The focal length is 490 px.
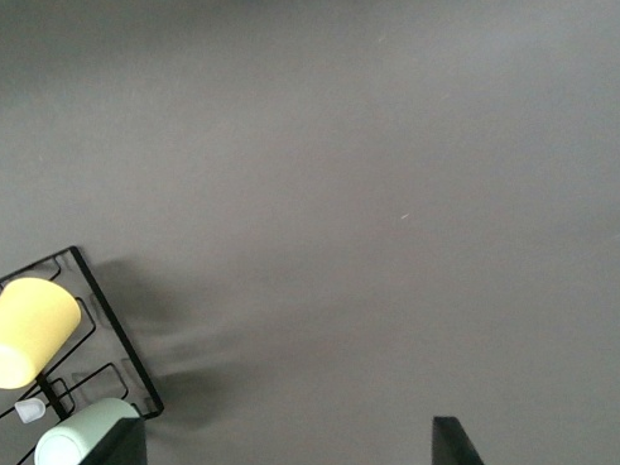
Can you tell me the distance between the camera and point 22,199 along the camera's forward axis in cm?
53.9

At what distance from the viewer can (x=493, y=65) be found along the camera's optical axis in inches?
18.17

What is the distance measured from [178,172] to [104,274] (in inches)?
5.98

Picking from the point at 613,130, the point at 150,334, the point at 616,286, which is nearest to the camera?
the point at 613,130

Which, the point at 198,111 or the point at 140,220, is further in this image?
the point at 140,220

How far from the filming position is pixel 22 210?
0.54 meters

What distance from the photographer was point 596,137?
46.8cm

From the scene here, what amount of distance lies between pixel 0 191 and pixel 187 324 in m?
0.25

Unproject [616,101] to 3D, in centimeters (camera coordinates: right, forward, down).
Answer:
(28.6, 45.9, -12.2)

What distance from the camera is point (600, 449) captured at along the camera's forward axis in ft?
1.81

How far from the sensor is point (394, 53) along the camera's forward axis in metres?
0.47

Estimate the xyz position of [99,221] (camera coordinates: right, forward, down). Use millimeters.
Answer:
(-232, 537, -11)

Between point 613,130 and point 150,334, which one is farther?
point 150,334

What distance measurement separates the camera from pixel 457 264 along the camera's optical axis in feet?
1.68

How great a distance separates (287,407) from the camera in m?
0.57

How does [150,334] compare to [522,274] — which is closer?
[522,274]

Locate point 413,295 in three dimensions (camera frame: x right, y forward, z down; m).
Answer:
(0.112, 0.525, 0.068)

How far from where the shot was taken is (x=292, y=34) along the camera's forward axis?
0.47 m

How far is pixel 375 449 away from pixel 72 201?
1.487 ft

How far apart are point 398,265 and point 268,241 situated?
141 millimetres

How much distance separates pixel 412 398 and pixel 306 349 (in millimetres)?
137

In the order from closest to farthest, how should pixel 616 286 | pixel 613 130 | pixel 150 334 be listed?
pixel 613 130, pixel 616 286, pixel 150 334

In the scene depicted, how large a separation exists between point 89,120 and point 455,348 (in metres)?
0.46
